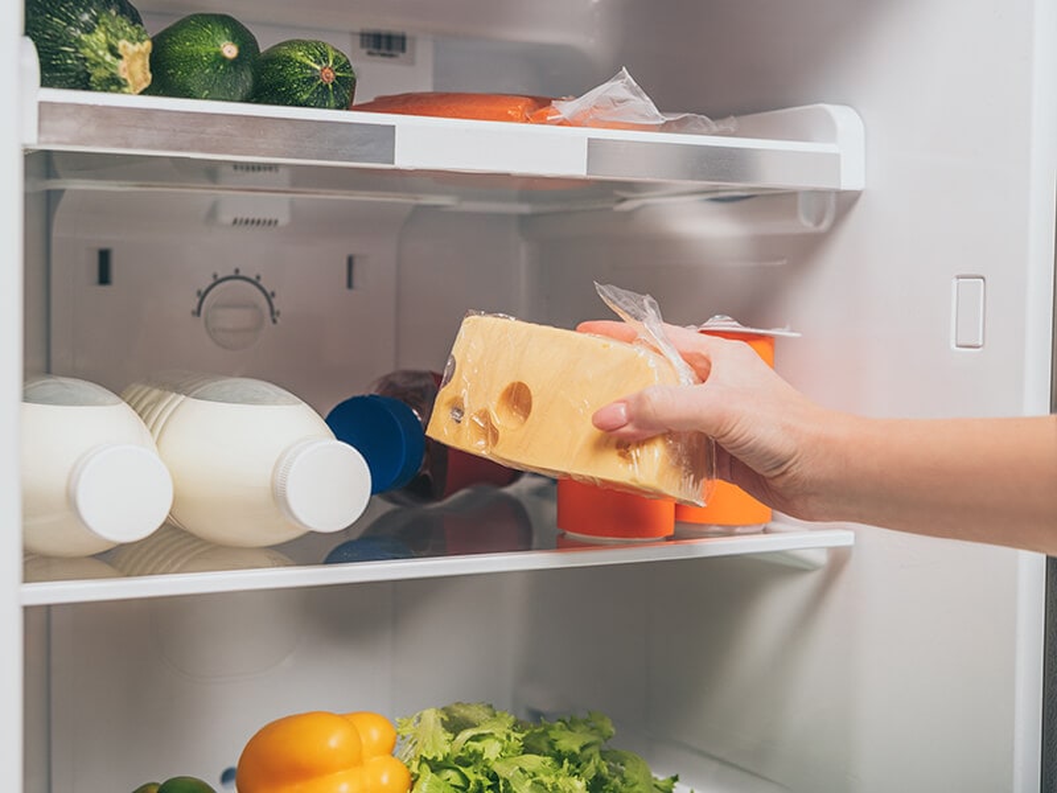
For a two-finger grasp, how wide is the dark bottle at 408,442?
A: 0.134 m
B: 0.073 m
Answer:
B: 0.073 m
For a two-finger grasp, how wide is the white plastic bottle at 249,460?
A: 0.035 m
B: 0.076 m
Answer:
B: 0.076 m
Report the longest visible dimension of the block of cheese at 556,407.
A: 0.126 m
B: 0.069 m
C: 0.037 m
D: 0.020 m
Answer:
A: 0.126 m
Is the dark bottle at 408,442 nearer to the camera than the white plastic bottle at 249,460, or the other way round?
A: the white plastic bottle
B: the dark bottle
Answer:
A: the white plastic bottle
